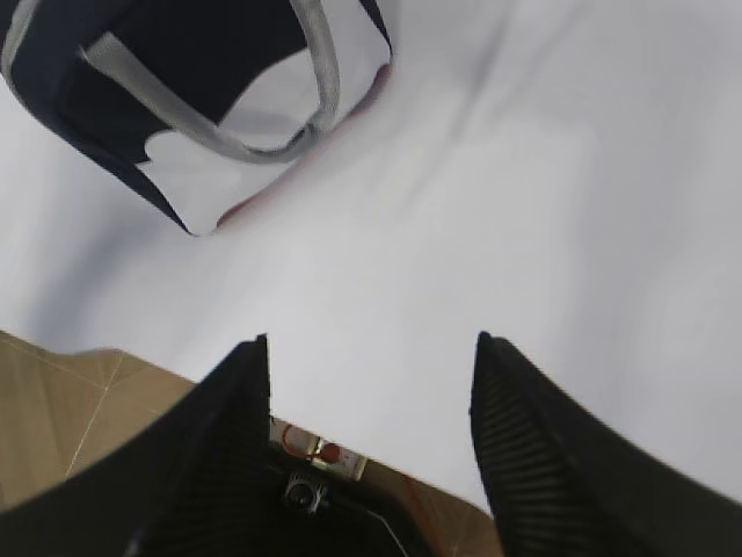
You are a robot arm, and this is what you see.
1. Need the left-right offset of the bag seen at (194,99) wrt the fingertips. Give it in centimeters.
left by 9.9 cm
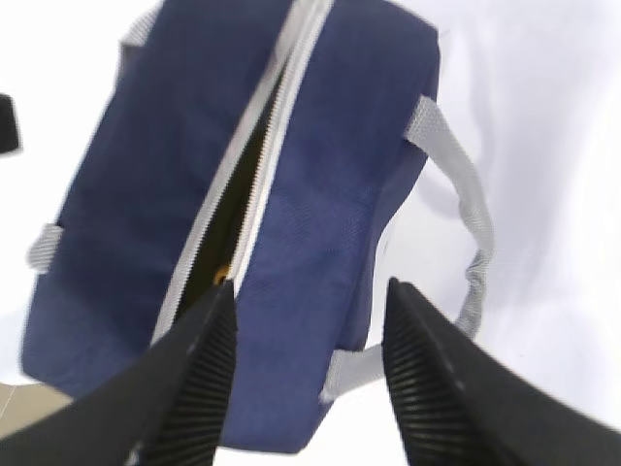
2. Need the left-right offset of the bag seen at (331,101) wrt the fingertips. Give it in centimeters.
right by 1.0 cm
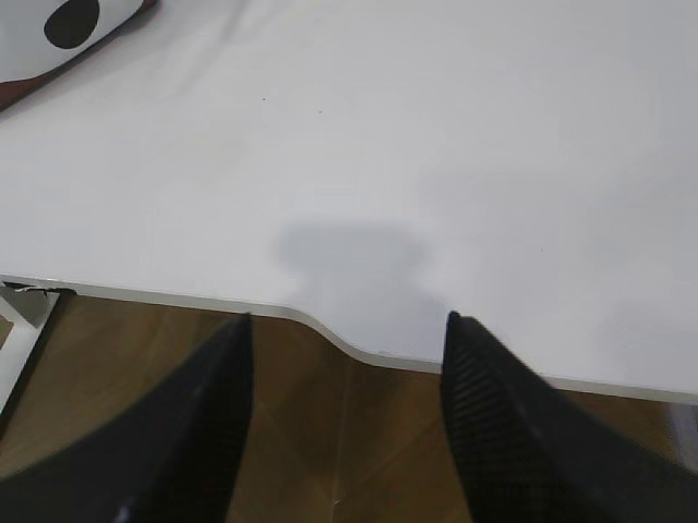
3. Need the left-right offset of the bag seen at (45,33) wrt the fingertips. Give it in centimeters.
left by 22.5 cm
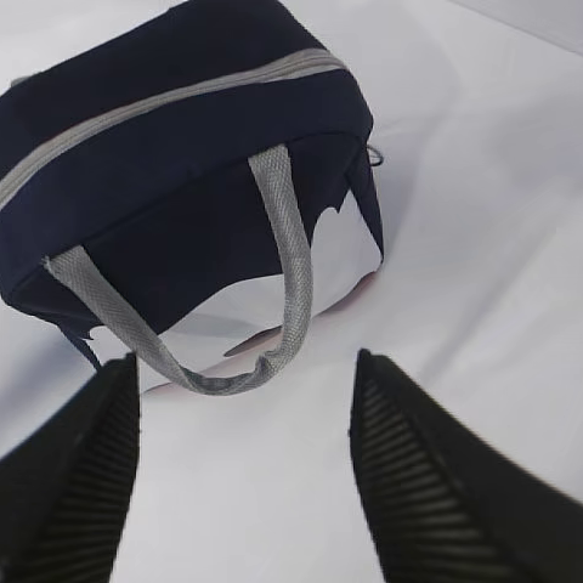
4. Need the left-right offset of the bag seen at (157,175) wrt the fingertips. Give it in centimeters.
left by 3.7 cm
